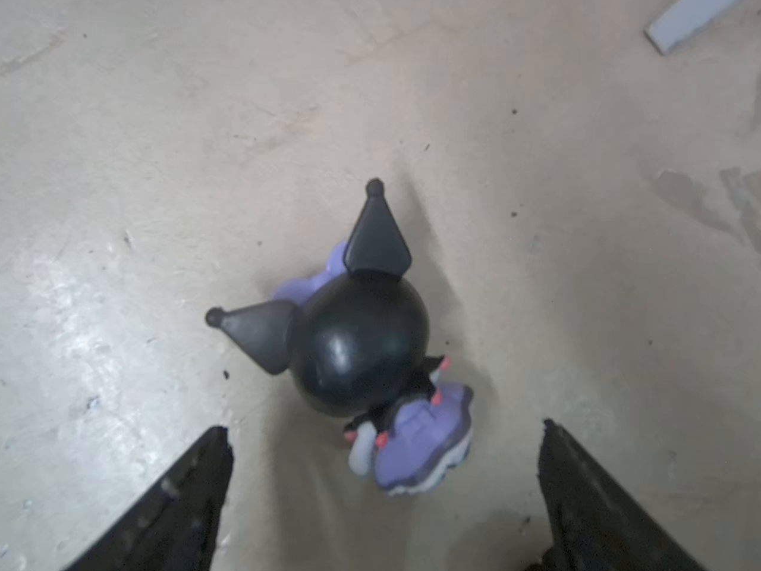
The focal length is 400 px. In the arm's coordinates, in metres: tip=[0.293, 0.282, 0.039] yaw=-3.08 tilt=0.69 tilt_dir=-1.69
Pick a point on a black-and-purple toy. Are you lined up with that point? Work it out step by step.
Black-and-purple toy: pixel (358, 345)
Spot straight below the gripper: (381, 455)
Gap right in the image ≈ -0.006 m
Gap up in the image ≈ 0.024 m
Image right, in the arm's axes = (cos(yaw), sin(yaw)) = (cos(-3.08), sin(-3.08)) = (-0.998, -0.062)
Image up, in the arm's axes = (-sin(yaw), cos(yaw)) = (0.062, -0.998)
Move = gap right × image right + gap up × image up = -0.006 × (-0.998, -0.062) + 0.024 × (0.062, -0.998) = (0.007, -0.024) m
Target = tip + move = (0.293, 0.282) + (0.007, -0.024) = (0.300, 0.258) m
Distance to move = √(0.007² + (-0.024)²) = 0.025 m
Lined up (within 0.02 m)? 0.025 ≥ 0.02, so no
